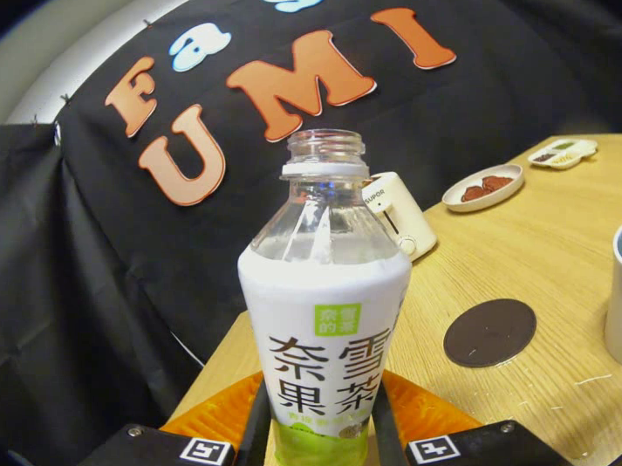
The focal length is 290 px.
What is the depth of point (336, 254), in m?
0.080
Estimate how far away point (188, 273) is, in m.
0.818
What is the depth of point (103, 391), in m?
0.516
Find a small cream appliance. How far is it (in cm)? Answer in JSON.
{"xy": [403, 215], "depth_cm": 40.5}
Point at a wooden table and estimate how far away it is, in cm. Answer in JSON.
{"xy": [542, 250], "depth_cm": 24.2}
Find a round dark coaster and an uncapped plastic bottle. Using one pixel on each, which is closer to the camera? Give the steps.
Round dark coaster: at (488, 332), depth ≈ 19.7 cm
Uncapped plastic bottle: at (321, 311), depth ≈ 7.8 cm
Compare the depths: 7.8 < 19.7
Closer: uncapped plastic bottle
